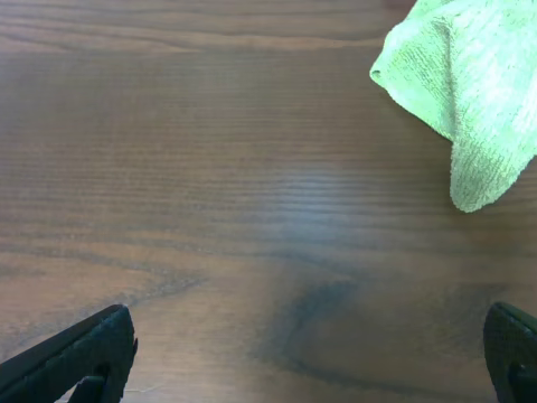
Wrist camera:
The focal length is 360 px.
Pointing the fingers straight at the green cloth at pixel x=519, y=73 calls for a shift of 114 mm right and 53 mm up.
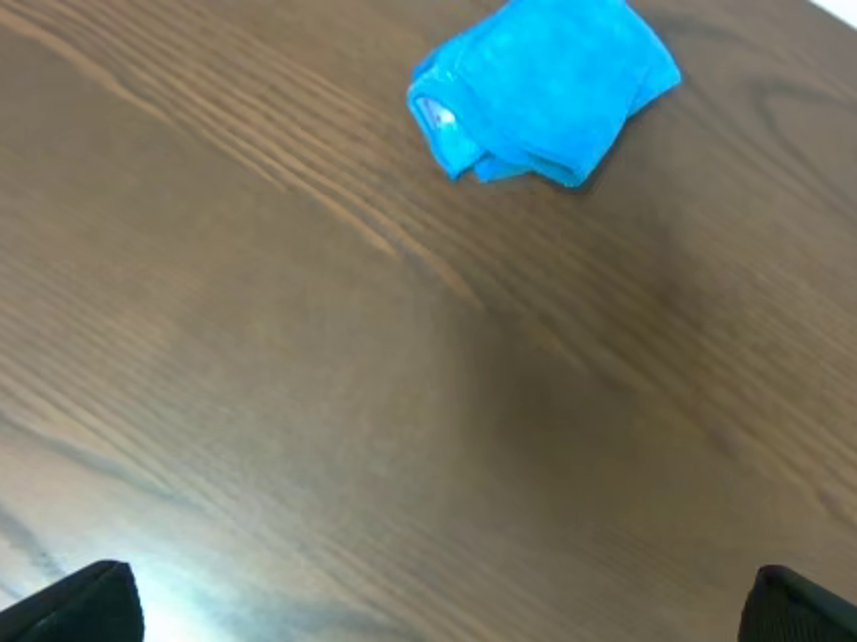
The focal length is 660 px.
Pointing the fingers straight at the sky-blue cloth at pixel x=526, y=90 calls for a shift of 53 mm right and 48 mm up.
